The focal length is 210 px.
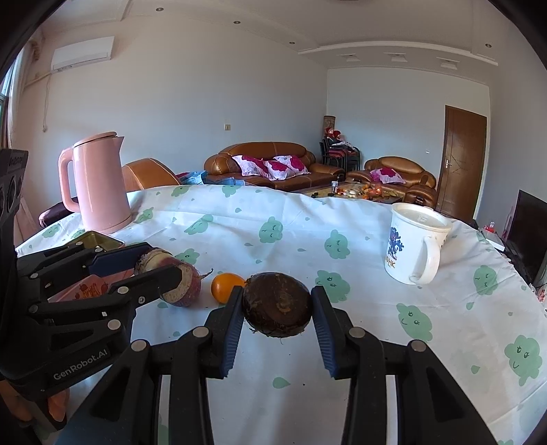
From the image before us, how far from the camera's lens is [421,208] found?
0.911 ft

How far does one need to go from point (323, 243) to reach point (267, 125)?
335.0 cm

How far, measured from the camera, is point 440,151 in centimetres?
281.0

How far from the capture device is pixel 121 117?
5.689 feet

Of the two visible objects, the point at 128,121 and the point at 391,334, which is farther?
the point at 128,121

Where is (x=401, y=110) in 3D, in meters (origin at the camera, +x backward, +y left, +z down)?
(-3.098, -2.413, -2.198)

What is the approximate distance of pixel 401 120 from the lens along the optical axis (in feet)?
10.409

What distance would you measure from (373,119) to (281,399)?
453.8 cm

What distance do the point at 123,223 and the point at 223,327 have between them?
475mm

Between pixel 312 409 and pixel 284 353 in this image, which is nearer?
pixel 312 409

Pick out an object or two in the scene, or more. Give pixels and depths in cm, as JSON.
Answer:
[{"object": "white mug", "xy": [412, 251], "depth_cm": 23.2}, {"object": "pink kettle", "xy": [98, 185], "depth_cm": 34.6}, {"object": "dark brown round fruit", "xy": [277, 305], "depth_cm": 10.0}]

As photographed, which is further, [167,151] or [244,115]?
[244,115]

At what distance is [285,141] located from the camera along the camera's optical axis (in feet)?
11.864

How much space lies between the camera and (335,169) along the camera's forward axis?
3.422m

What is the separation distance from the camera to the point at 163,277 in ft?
0.399

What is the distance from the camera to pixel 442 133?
267.2 cm

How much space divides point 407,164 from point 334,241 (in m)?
3.618

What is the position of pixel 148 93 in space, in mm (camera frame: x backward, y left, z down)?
(-1868, 1491, -1568)
